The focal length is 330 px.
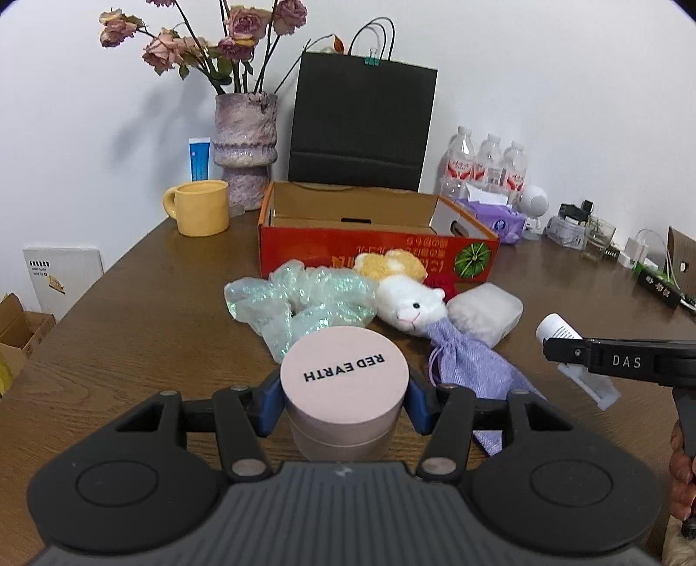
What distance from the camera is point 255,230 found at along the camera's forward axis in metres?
0.542

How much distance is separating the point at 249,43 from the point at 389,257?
16.05 inches

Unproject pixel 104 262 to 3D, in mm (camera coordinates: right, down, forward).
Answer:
(-733, -93, 785)

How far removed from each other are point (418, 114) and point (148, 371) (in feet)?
1.927

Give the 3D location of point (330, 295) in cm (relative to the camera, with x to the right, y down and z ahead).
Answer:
(-1.4, 0.2, 29.6)

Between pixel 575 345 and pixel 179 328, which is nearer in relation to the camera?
pixel 575 345

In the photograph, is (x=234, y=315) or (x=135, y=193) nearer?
(x=234, y=315)

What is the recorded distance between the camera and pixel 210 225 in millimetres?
501

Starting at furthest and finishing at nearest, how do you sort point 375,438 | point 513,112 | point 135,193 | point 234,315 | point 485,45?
point 135,193, point 513,112, point 485,45, point 234,315, point 375,438

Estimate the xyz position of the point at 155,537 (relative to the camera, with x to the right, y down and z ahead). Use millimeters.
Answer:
(-31, 40, 34)

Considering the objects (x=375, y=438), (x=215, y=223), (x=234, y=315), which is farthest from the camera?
(x=215, y=223)

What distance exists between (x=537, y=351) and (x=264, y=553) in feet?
1.256

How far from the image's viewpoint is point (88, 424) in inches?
7.23

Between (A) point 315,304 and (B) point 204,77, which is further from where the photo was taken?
(B) point 204,77

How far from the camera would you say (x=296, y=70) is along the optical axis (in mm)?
577

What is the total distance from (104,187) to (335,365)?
90.6 cm

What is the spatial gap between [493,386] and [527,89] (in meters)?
0.748

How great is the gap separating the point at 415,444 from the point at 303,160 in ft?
1.716

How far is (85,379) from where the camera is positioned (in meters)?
0.220

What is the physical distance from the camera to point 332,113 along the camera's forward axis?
533mm

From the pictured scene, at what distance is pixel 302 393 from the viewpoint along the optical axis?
0.119m

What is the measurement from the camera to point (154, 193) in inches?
27.55

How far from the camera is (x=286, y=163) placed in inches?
26.84
